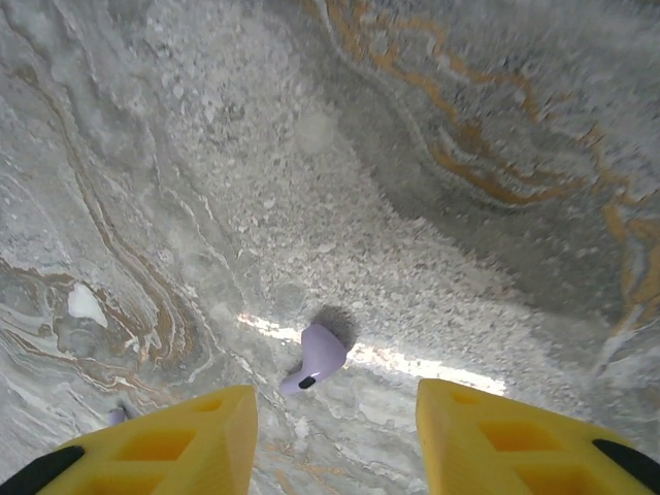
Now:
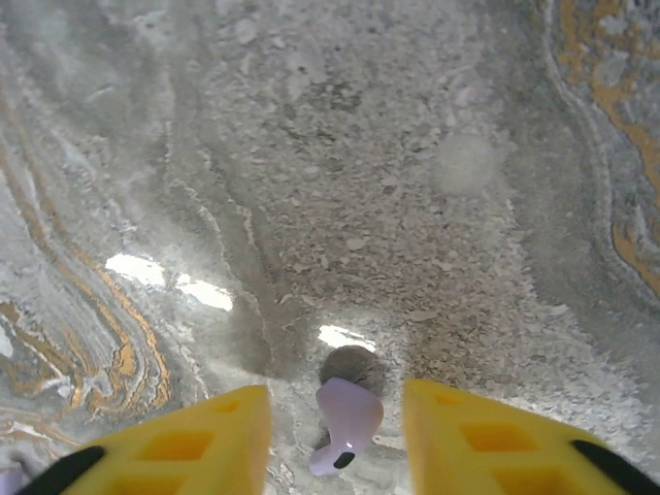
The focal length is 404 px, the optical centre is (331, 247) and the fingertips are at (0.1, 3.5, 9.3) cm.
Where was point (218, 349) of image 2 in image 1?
[212, 299]
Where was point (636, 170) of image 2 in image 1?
[426, 103]
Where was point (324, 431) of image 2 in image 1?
[294, 358]
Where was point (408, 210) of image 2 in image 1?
[292, 172]
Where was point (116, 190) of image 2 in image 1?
[138, 202]
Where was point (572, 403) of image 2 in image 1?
[465, 303]
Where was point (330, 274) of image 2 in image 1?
[261, 229]
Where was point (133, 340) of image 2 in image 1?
[165, 303]
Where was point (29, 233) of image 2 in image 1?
[103, 240]
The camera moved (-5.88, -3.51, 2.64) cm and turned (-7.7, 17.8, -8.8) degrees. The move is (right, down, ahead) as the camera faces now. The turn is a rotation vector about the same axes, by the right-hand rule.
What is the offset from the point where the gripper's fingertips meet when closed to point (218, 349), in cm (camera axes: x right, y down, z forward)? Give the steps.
In image 1: (212, 299)
Lens distortion: small
Without the rotation = (212, 299) rotated by (7.7, -17.8, 8.8) degrees = (54, 216)
Parallax in x = 54 - 218 = -164 px
Pixels from centre = 54 - 331 = -277 px
Depth = (focal length * move right - pixels from centre * move ahead) / parallax = (404 * (-5.88) - (-277) * 2.64) / (-164) = (-2375.52 - (-731.28)) / (-164) = -1644.24 / (-164) = 10.0 cm
Right of the camera = (x - centre x) * depth / focal length = (218 - 331) * 10.0 / 404 = -2.8 cm
Down from the camera = (y - centre y) * depth / focal length = (349 - 247) * 10.0 / 404 = 2.5 cm
Offset = (right, down, depth) - fingertips = (-2.8, 2.5, 10.0) - (0.1, 3.5, 9.3) = (-2.9, -1.0, 0.7) cm
Between the fingers? maybe
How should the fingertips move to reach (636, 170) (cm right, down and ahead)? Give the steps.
In image 1: (426, 103)
Lens distortion: small
Without the rotation = (426, 103) rotated by (7.7, -17.8, 8.8) degrees = (326, 52)
Parallax in x = 326 - 636 = -310 px
Pixels from centre = 326 - 331 = -5 px
Depth = (focal length * move right - pixels from centre * move ahead) / parallax = (404 * (-5.88) - (-5) * 2.64) / (-310) = (-2375.52 - (-13.2)) / (-310) = -2362.32 / (-310) = 7.6 cm
Right of the camera = (x - centre x) * depth / focal length = (636 - 331) * 7.6 / 404 = 5.7 cm
Down from the camera = (y - centre y) * depth / focal length = (170 - 247) * 7.6 / 404 = -1.4 cm
Offset = (right, down, depth) - fingertips = (5.7, -1.4, 7.6) - (0.1, 3.5, 9.3) = (5.6, -4.9, -1.7) cm
Between the fingers? no
